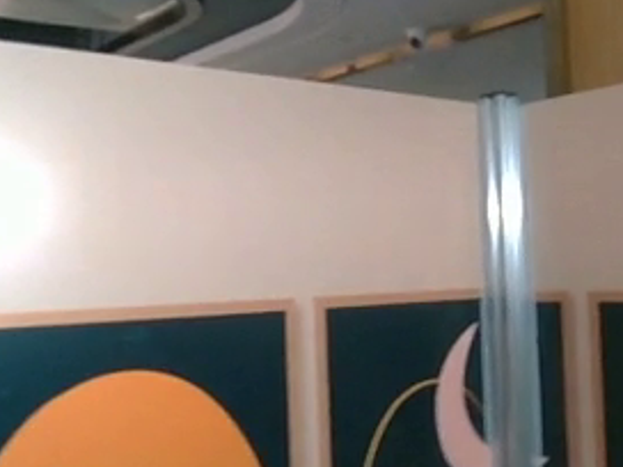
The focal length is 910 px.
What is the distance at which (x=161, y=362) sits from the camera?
0.72m

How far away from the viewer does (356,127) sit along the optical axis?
851 mm

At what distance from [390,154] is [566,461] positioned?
0.36 metres

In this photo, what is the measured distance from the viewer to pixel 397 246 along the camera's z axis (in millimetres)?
877

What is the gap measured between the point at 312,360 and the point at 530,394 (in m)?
0.26

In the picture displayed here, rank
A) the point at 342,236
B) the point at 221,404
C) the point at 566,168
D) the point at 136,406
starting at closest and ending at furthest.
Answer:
the point at 136,406 < the point at 221,404 < the point at 342,236 < the point at 566,168

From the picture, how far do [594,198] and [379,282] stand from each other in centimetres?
22.8

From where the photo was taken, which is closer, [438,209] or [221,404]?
[221,404]

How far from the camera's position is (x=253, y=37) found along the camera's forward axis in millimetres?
4205

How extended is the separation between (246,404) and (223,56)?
3.85 m

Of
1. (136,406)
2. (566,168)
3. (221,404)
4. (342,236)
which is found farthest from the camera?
(566,168)

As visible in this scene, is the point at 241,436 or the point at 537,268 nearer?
the point at 241,436

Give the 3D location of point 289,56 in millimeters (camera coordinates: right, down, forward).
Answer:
(-108, -904, 4632)

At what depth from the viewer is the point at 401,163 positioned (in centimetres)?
88.7

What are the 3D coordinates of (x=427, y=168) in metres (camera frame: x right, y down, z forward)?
(0.116, -0.065, 0.906)

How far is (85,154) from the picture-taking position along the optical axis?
68.8 cm

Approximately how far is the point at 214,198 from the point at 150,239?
6.9cm

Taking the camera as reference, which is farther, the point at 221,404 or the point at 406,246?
the point at 406,246

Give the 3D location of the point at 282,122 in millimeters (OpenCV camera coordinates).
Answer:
(-25, -98, 801)

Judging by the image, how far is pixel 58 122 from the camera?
0.68 metres

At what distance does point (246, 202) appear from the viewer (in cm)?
77.3

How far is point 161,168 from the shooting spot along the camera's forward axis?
726mm

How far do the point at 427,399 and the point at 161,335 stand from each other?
30.1cm
